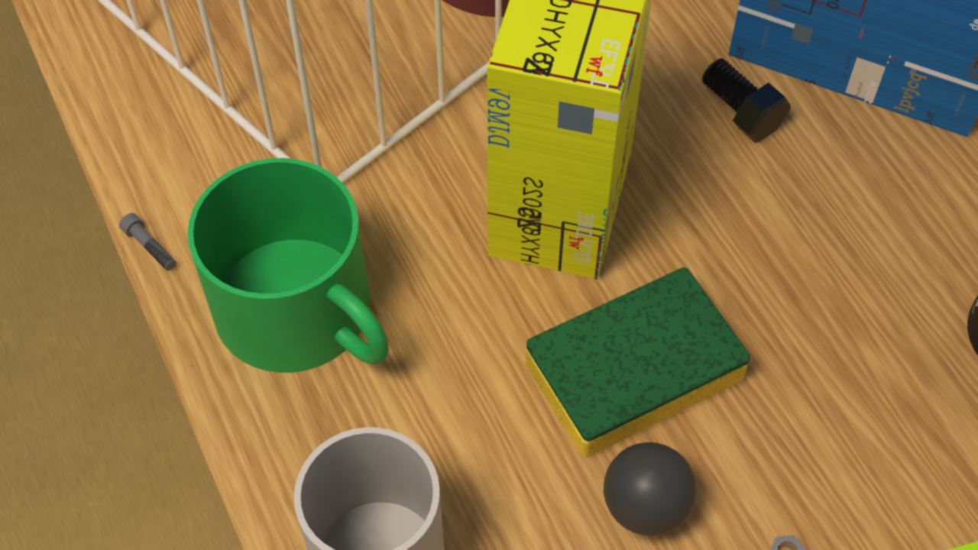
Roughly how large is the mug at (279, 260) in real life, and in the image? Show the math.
Real size ≈ 11.7 cm
Endpoints: (256, 160), (306, 370)
Size in the image = √((306 - 256)² + (370 - 160)²) = 216 px
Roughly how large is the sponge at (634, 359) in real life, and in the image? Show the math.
Real size ≈ 10.6 cm
Endpoints: (548, 402), (722, 316)
Size in the image = √((722 - 548)² + (402 - 316)²) = 194 px
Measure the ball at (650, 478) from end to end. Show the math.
Real size ≈ 4.6 cm
Endpoints: (650, 442), (650, 535)
Size in the image = 535 - 442 = 93 px
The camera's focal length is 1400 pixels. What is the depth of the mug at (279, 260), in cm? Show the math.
Depth = focal length × real size / size in the image = 1400 × 11.7 / 216 = 75.8 cm
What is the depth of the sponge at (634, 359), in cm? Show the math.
Depth = focal length × real size / size in the image = 1400 × 10.6 / 194 = 76.5 cm
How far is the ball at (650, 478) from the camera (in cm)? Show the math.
Depth = focal length × real size / size in the image = 1400 × 4.6 / 93 = 69.2 cm
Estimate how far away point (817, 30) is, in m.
0.846
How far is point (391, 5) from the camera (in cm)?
92.1
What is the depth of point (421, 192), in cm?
84.1
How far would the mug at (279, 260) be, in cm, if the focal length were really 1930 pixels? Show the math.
Depth = focal length × real size / size in the image = 1930 × 11.7 / 216 = 104.5 cm
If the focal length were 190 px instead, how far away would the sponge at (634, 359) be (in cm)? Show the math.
Depth = focal length × real size / size in the image = 190 × 10.6 / 194 = 10.4 cm
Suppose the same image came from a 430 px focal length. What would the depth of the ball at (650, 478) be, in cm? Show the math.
Depth = focal length × real size / size in the image = 430 × 4.6 / 93 = 21.3 cm
